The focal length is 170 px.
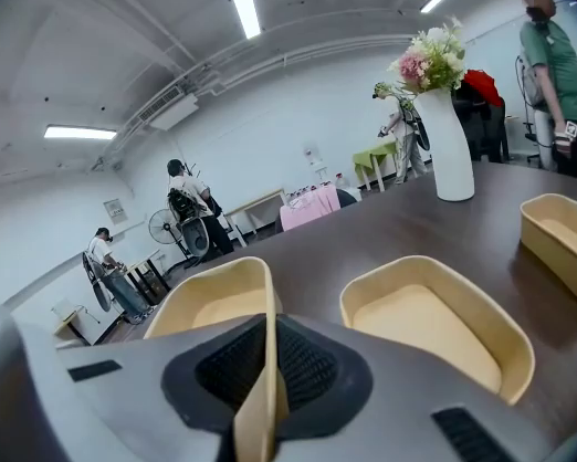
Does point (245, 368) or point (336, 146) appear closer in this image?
point (245, 368)

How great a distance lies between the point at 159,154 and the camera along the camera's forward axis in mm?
2765

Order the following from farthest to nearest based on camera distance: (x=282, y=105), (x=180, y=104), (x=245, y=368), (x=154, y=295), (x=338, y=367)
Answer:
(x=282, y=105), (x=154, y=295), (x=180, y=104), (x=245, y=368), (x=338, y=367)

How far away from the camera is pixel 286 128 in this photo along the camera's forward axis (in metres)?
2.73

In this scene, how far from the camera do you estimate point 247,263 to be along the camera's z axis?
5.50 inches

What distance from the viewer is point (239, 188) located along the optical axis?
10.062ft

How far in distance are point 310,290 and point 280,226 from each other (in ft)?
1.93

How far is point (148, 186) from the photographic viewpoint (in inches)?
116.00

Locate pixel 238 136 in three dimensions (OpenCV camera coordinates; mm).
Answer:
(-910, -1761, 2764)

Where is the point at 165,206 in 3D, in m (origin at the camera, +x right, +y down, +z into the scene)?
(-2.711, -0.557, 3.114)

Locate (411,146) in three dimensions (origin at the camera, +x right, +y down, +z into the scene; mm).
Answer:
(1781, -1198, 1977)

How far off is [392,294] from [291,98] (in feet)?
11.23

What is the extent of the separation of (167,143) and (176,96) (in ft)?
4.00

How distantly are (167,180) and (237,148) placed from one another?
5.522ft

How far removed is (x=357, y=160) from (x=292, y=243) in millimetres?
2884

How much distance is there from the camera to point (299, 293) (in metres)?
0.26

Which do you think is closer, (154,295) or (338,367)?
(338,367)

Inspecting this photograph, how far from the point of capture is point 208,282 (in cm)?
14.7

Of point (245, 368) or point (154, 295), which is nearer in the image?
point (245, 368)

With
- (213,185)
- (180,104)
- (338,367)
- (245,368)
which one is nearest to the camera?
(338,367)

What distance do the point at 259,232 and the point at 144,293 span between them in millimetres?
2324

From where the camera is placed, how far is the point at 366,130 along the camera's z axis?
8.911ft

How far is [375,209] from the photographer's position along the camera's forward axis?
0.42 meters
